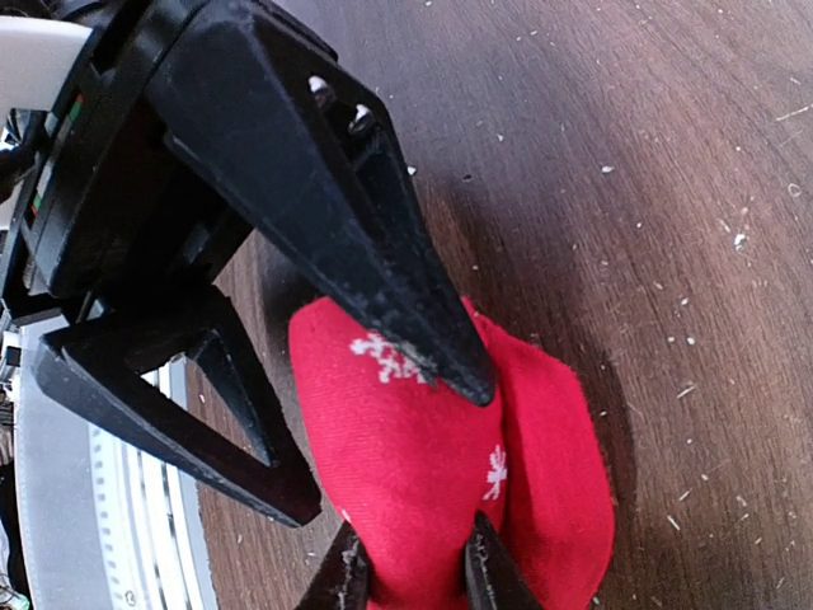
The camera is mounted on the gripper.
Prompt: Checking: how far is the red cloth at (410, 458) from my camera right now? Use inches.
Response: 3.0

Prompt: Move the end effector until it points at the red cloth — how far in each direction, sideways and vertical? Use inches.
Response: left by 0.1 / up by 1.2

